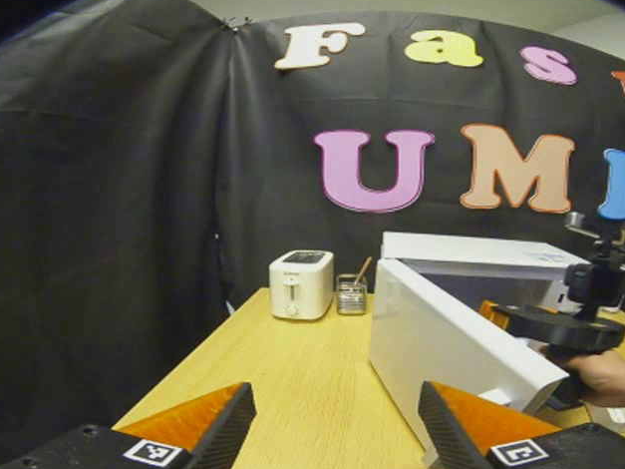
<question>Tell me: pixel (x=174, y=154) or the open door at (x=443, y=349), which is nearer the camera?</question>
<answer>The open door at (x=443, y=349) is in front.</answer>
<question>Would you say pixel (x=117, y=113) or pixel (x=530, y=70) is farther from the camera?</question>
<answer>Pixel (x=530, y=70) is further away.</answer>
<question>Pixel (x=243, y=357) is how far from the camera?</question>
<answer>Somewhere near 521 millimeters.</answer>
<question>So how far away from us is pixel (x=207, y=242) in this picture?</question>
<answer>It's 898 millimeters away.</answer>
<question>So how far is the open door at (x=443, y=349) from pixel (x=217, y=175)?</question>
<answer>approx 825 millimeters</answer>
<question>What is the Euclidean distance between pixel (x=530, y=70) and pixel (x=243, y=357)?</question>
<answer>Just about 1134 millimeters.</answer>
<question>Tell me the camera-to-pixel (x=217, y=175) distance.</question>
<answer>It's about 901 millimeters away.</answer>
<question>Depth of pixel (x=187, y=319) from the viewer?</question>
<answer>Its depth is about 827 millimeters.</answer>
